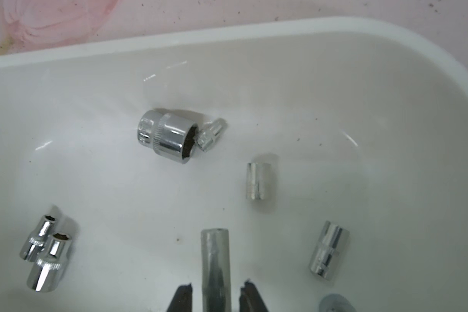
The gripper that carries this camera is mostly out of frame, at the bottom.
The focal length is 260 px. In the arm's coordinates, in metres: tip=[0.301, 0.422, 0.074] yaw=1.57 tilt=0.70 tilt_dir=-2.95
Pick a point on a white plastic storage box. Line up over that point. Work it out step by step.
White plastic storage box: at (207, 32)
Going straight down, the gripper lands at: (214, 298)
Offset right in the picture ≈ 0.000 m
Offset up in the picture ≈ 0.092 m
Picture right, in the arm's axes = (cos(yaw), sin(yaw)) = (cos(1.57), sin(1.57)) = (0.001, 1.000)
Picture up, in the arm's axes = (-sin(yaw), cos(yaw)) = (-1.000, 0.001)
Move = offset right × picture right + offset up × picture up = 0.000 × (0.001, 1.000) + 0.092 × (-1.000, 0.001) = (-0.092, 0.000) m
New position = tip + move = (0.301, 0.422) + (-0.092, 0.000) = (0.209, 0.422) m
Length of the move = √((-0.092)² + 0.000²) = 0.092 m
Lined up to begin with (within 0.02 m)? 0.092 ≥ 0.02, so no
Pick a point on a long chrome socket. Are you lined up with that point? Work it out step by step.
Long chrome socket: at (214, 256)
Going straight down, the gripper lands at: (214, 298)
Offset right in the picture ≈ 0.003 m
Offset up in the picture ≈ 0.016 m
Picture right, in the arm's axes = (cos(yaw), sin(yaw)) = (cos(1.57), sin(1.57)) = (0.001, 1.000)
Picture up, in the arm's axes = (-sin(yaw), cos(yaw)) = (-1.000, 0.001)
Move = offset right × picture right + offset up × picture up = 0.003 × (0.001, 1.000) + 0.016 × (-1.000, 0.001) = (-0.016, 0.003) m
New position = tip + move = (0.301, 0.422) + (-0.016, 0.003) = (0.285, 0.425) m
Length of the move = √((-0.016)² + 0.003²) = 0.016 m
Lined up (within 0.02 m)? 0.016 < 0.02, so yes
